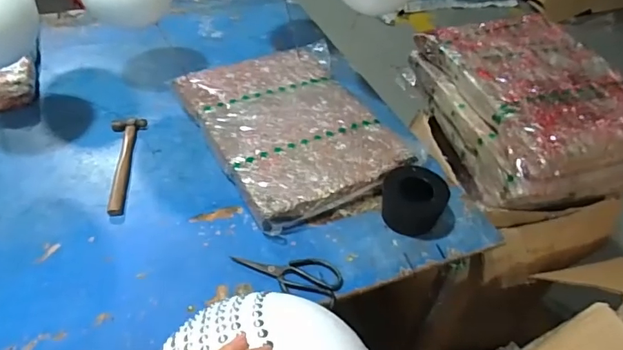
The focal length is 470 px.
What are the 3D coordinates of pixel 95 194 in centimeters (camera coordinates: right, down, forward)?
(-42.0, 3.9, 90.7)

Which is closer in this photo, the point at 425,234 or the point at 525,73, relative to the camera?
the point at 425,234

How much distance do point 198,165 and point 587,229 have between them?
870 mm

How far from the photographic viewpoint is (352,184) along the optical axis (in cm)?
89.9

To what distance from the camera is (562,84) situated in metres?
1.06

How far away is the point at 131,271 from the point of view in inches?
31.04

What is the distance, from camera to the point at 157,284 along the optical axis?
76.8 centimetres

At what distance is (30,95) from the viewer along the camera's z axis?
110.6 centimetres

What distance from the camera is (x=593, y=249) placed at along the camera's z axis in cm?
117.4

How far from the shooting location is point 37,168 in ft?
3.14

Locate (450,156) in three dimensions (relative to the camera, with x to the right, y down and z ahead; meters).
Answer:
(0.339, -0.044, 1.170)

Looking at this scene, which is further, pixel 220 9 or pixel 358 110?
pixel 220 9

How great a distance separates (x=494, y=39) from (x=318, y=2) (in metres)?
1.05

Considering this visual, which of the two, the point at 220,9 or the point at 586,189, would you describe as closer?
the point at 586,189

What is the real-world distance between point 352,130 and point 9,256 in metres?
0.68

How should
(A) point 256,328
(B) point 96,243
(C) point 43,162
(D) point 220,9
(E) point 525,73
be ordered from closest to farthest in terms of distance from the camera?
(A) point 256,328
(B) point 96,243
(C) point 43,162
(E) point 525,73
(D) point 220,9

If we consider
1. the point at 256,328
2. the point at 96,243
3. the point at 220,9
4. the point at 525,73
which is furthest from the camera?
the point at 220,9

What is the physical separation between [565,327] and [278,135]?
0.62 meters

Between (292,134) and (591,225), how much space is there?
69.7 centimetres

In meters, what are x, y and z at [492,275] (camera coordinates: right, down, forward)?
(0.403, 0.225, 1.071)

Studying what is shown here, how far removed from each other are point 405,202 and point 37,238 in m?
0.66

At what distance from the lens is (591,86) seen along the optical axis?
1.07 metres

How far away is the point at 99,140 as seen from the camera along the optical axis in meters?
1.03
